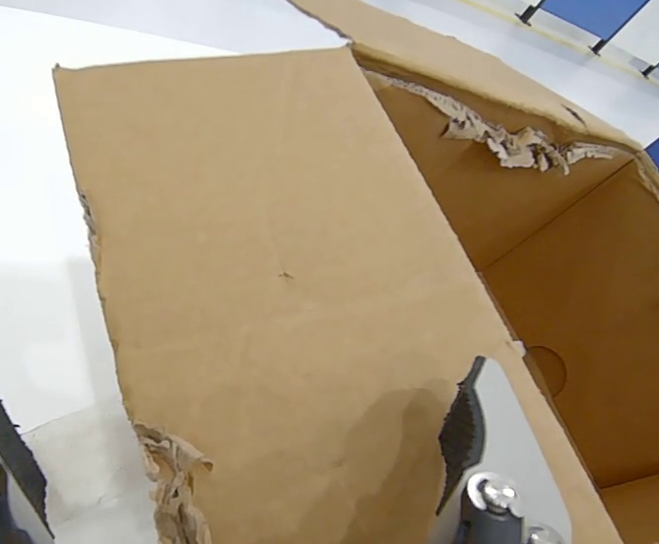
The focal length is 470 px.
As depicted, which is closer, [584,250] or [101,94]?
[101,94]

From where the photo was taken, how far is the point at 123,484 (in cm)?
20.6

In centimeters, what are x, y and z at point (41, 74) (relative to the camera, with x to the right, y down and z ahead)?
(-21.2, -15.1, 33.6)

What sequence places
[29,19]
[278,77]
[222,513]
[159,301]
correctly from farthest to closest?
[29,19] → [278,77] → [159,301] → [222,513]

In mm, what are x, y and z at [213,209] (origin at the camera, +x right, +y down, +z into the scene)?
(-33, -18, 137)

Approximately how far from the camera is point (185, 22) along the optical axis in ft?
6.016

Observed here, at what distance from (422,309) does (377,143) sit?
0.067 m

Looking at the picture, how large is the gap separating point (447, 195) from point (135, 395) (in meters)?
0.283

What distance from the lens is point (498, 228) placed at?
427 millimetres

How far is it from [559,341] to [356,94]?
34.1 centimetres

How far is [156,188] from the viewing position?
13.6cm

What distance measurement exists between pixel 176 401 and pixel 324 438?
37 mm

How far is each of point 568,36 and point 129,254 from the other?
18.813ft

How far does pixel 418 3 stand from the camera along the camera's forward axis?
11.137ft

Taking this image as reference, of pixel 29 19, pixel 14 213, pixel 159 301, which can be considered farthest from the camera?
pixel 29 19

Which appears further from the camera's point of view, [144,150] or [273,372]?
[144,150]

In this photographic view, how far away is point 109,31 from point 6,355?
1.071 feet

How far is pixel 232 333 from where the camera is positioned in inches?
4.71

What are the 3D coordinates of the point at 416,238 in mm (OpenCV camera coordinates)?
(27, -10, 159)

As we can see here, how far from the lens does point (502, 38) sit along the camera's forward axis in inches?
155.41

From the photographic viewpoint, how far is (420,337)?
137 millimetres

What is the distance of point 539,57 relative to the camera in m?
4.179

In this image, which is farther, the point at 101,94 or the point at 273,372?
the point at 101,94
